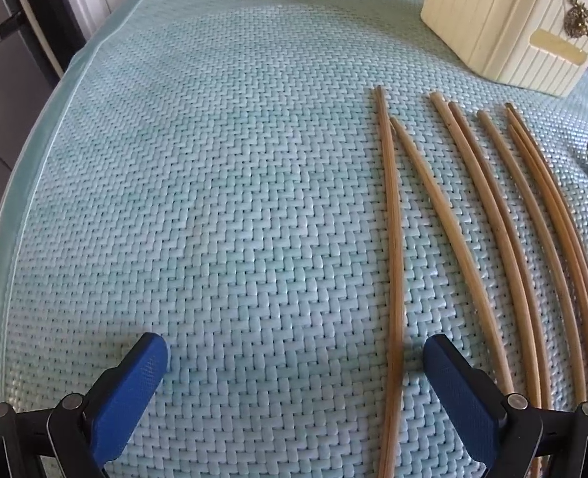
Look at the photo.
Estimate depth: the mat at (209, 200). 13.7 centimeters
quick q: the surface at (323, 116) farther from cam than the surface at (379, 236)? Yes
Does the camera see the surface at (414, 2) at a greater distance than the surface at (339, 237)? Yes
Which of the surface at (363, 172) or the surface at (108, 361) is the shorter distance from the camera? The surface at (108, 361)
